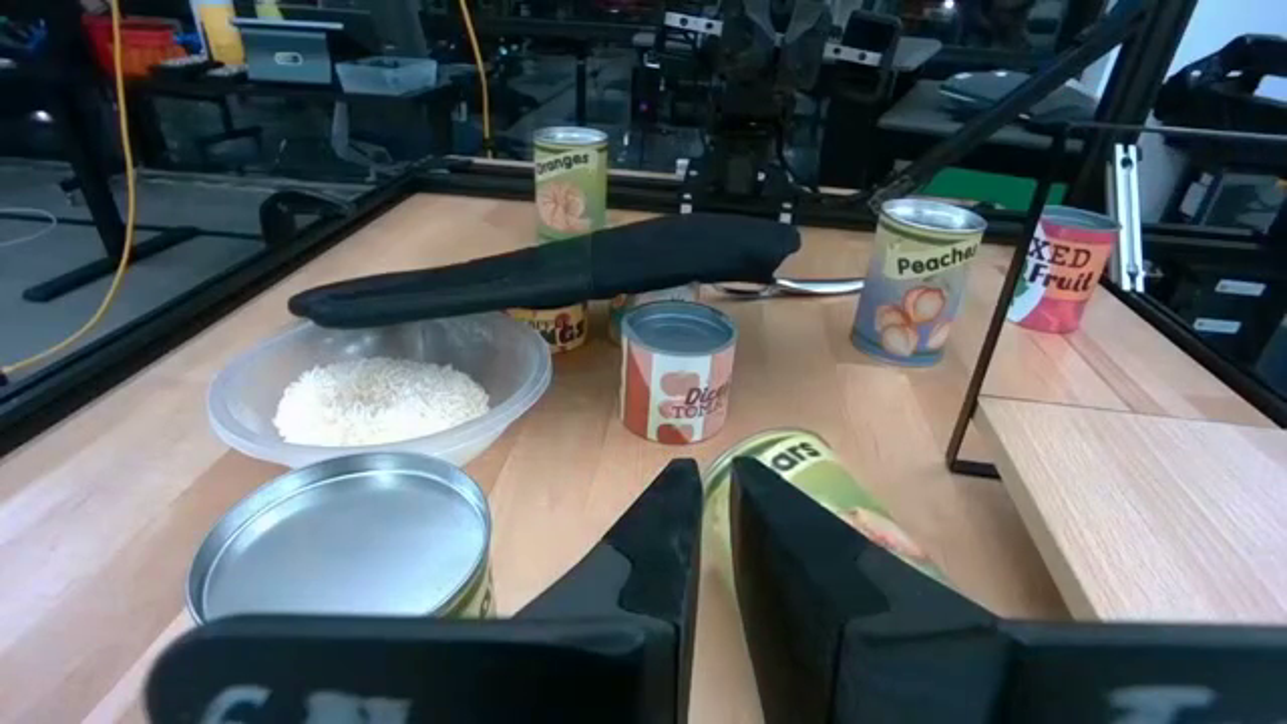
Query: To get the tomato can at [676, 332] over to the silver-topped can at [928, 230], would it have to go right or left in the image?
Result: right
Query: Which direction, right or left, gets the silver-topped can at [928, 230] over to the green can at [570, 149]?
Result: left
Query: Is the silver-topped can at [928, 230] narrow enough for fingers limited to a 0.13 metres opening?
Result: yes
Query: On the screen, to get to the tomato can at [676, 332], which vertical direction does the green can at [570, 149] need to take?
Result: down
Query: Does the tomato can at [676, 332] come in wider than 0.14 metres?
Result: no
